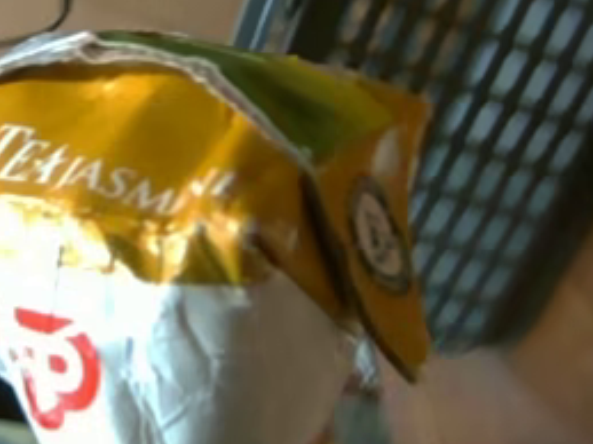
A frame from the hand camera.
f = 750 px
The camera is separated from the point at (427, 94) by 52.3 cm.
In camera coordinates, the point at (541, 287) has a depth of 59.9 cm.
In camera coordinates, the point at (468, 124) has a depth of 53.9 cm.
